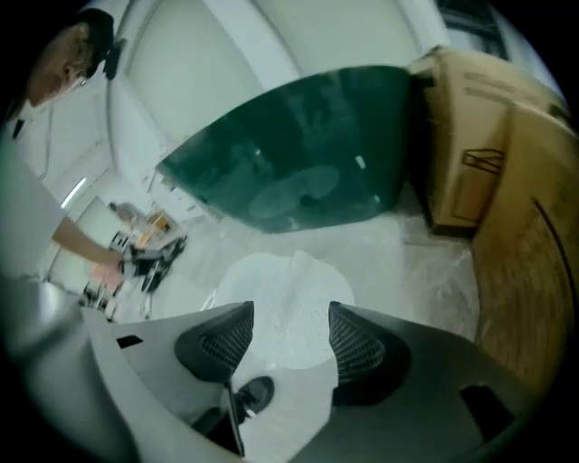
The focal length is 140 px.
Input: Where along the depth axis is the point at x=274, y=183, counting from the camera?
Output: The distance from the camera to the point at x=274, y=183 is 45.3 cm.
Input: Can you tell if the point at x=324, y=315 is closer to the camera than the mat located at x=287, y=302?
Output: Yes.
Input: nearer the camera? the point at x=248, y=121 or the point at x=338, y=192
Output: For the point at x=248, y=121 versus the point at x=338, y=192, closer to the camera is the point at x=248, y=121.
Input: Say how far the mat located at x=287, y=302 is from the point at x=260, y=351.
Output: Measured point to point, the mat located at x=287, y=302 and the point at x=260, y=351 are 20.5 cm apart.
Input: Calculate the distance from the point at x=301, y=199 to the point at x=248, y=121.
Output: The real-world distance between the point at x=301, y=199 and the point at x=248, y=121 is approximately 30.8 cm.
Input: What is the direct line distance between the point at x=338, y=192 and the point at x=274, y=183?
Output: The 3D distance between the point at x=338, y=192 and the point at x=274, y=183 comes to 22.2 cm.
